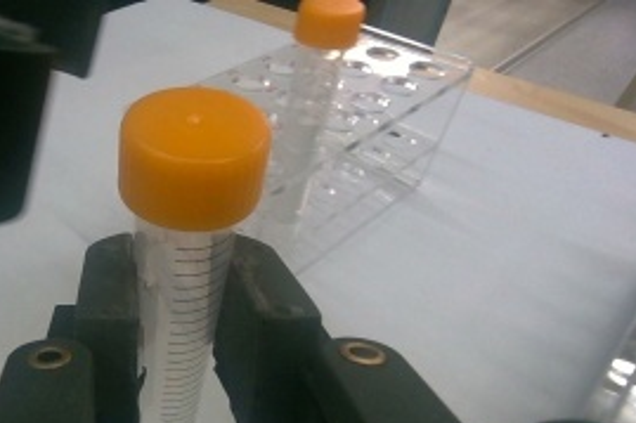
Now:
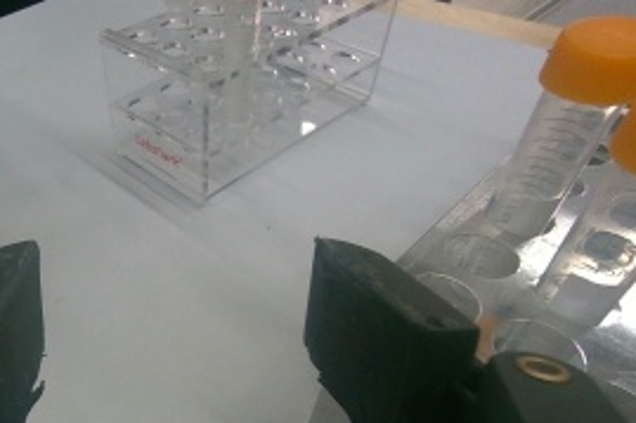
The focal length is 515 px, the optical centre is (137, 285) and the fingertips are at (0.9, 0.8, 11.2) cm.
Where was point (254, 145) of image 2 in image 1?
[305, 245]
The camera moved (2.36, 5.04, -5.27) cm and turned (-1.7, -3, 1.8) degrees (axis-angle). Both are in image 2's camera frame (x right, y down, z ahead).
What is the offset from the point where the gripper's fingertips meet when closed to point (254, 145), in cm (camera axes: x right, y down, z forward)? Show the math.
Match in image 1: (305, 245)
Lens distortion: small
Corrected for the turn = (305, 245) rotated by (1.7, 3, -1.8) degrees = (334, 223)
Shift in x = 334 - 254 = 80 px
Pixels from centre = 334 - 137 = 197 px
Depth = (focal length * move right - pixels from centre * move ahead) / shift = (515 * 2.36 - 197 * (-5.27)) / 80 = (1215.4 - (-1038.19)) / 80 = 2253.59 / 80 = 28.2 cm
Right of the camera = (x - centre x) * depth / focal length = (254 - 137) * 28.2 / 515 = 6.4 cm
Down from the camera = (y - centre y) * depth / focal length = (145 - 285) * 28.2 / 515 = -7.7 cm
Offset = (right, down, depth) - fingertips = (6.4, -7.7, 28.2) - (0.9, 0.8, 11.2) = (5.5, -8.5, 17.0) cm
Between the fingers? no
